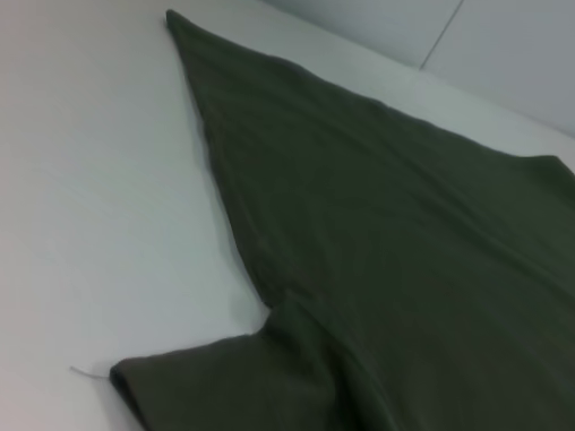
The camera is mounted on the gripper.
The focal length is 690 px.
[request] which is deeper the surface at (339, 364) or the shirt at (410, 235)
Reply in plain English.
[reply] Of the surface at (339, 364) and the shirt at (410, 235), the more remote from the camera is the shirt at (410, 235).
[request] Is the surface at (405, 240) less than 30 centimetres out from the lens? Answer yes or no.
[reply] No
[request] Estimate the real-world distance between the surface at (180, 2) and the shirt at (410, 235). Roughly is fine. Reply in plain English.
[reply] The straight-line distance between the surface at (180, 2) and the shirt at (410, 235) is 39 centimetres.
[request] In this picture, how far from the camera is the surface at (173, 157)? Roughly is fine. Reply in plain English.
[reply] Along the camera's viewing axis, the surface at (173, 157) is 39 centimetres out.
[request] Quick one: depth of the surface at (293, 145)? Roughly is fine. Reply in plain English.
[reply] The camera sees the surface at (293, 145) at a depth of 50 centimetres.
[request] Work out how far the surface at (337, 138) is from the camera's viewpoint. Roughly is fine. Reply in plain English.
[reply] The surface at (337, 138) has a depth from the camera of 56 centimetres.
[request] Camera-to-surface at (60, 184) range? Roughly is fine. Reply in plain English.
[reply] The surface at (60, 184) sits 31 centimetres from the camera.
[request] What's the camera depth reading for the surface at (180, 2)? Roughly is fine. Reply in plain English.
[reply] The surface at (180, 2) lies at roughly 71 centimetres from the camera.
